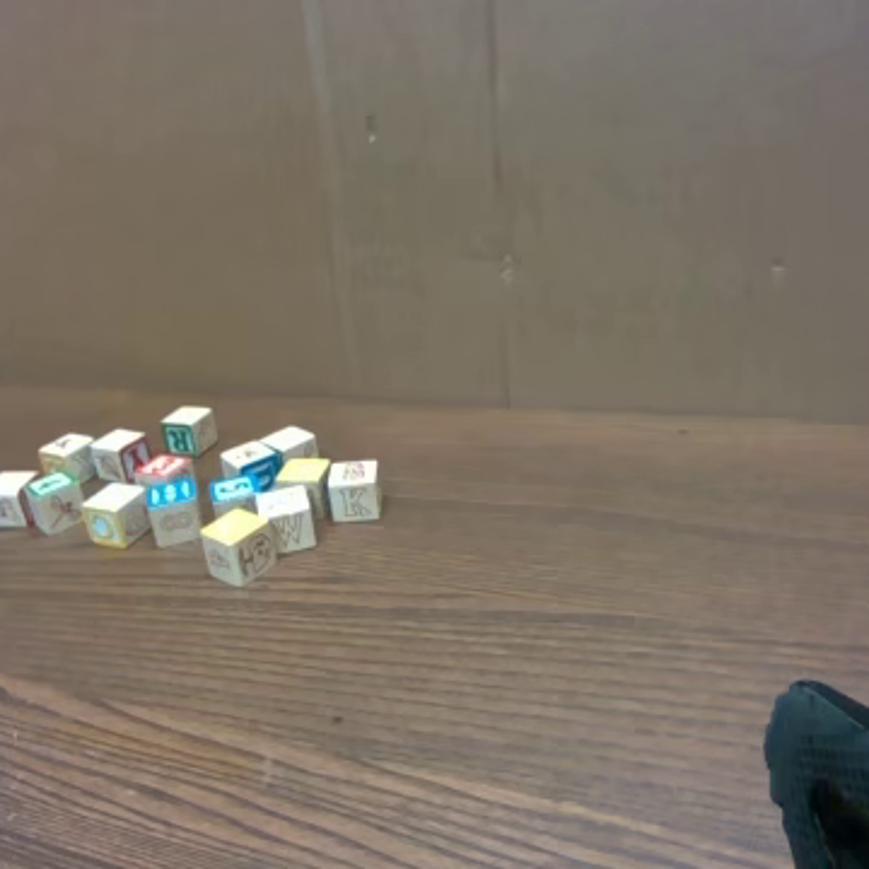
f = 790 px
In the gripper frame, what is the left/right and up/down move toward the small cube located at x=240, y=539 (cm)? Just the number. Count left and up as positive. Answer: +9.1, -17.1
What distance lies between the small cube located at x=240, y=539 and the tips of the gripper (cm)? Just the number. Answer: 36.5
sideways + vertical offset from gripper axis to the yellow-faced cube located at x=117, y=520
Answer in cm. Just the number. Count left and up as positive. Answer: +18.1, -18.8
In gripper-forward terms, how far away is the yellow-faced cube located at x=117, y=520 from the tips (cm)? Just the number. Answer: 35.9
